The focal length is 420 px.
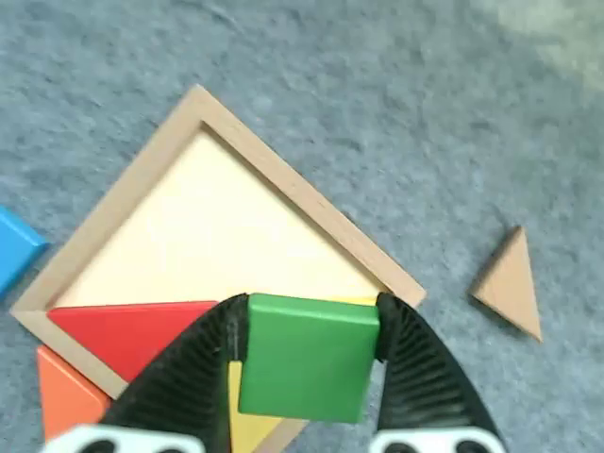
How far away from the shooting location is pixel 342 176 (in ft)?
0.581

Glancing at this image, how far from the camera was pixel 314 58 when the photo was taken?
0.171 meters

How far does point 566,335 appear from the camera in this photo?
0.611ft

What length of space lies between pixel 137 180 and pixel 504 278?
5.96 inches

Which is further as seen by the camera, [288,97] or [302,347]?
[288,97]

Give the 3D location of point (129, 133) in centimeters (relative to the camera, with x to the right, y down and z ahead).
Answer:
(-7.4, -3.8, 17.3)

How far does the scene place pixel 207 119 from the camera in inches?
6.50

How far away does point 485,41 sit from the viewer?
17.3 centimetres

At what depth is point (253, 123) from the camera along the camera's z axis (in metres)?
0.174

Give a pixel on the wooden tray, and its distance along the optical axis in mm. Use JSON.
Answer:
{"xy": [293, 184], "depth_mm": 168}

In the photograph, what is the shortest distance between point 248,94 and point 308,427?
144 mm

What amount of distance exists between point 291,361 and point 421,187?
0.096m

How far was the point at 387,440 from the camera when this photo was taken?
0.240ft

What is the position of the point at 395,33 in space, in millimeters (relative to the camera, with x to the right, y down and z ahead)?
(33, -77, 171)

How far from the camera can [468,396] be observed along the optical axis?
0.085 meters

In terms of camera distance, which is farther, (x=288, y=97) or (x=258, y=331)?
(x=288, y=97)

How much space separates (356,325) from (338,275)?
6.3 cm
